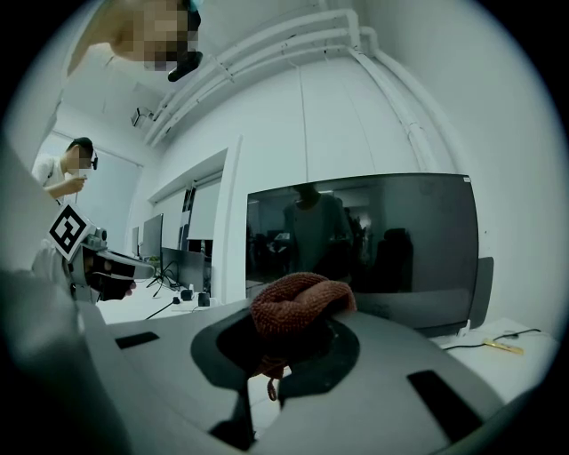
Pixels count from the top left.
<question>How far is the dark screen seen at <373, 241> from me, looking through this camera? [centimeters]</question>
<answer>~24.5 cm</answer>
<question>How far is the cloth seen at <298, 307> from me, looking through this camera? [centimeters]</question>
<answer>~7.3 cm</answer>
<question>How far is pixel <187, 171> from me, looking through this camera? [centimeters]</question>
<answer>~114.4 cm</answer>
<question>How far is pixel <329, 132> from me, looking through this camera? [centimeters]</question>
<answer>~59.2 cm</answer>
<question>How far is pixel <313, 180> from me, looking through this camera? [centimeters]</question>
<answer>~59.2 cm</answer>
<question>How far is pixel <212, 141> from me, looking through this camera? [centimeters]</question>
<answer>~105.5 cm</answer>
